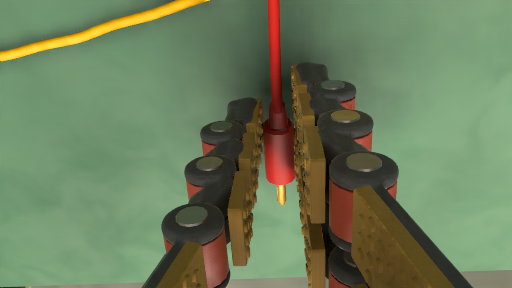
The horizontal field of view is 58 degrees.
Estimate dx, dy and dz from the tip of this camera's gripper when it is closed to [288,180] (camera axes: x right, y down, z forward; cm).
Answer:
(0.6, 1.7, 2.5)

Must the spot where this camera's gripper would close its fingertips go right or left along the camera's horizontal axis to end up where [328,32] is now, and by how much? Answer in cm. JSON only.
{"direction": "right", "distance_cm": 2.0}

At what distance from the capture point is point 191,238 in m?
0.103

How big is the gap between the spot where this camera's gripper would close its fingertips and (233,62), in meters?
0.040

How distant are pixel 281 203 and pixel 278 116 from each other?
0.048 meters

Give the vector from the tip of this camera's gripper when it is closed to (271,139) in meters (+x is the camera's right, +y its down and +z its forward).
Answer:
(-0.002, 0.000, 0.012)

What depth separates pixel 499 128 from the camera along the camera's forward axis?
0.200m

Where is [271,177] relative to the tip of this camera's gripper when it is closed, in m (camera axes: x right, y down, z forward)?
(-0.002, 0.016, 0.025)

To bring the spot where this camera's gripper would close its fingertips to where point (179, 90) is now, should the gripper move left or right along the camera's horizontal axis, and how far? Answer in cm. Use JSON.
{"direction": "left", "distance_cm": 4.0}

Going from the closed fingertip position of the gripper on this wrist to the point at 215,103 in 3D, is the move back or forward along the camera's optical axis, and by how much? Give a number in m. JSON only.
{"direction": "forward", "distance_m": 0.030}

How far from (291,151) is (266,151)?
0.010 meters

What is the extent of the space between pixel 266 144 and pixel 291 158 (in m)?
0.012

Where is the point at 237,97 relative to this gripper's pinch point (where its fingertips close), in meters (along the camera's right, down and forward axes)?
(-0.016, -0.018, 0.027)

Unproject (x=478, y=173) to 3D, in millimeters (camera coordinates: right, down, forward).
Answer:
(103, 14, 214)

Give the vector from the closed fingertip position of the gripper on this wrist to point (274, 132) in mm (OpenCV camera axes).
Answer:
(-1, -2, 10)

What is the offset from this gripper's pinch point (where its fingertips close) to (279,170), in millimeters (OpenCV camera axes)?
(2, 13, 21)

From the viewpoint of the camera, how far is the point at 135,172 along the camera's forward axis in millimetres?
222

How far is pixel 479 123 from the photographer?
0.652 feet

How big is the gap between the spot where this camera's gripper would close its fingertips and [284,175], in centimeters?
2.7

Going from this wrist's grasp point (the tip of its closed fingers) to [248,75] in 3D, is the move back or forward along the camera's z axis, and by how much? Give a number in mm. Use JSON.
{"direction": "forward", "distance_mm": 21}
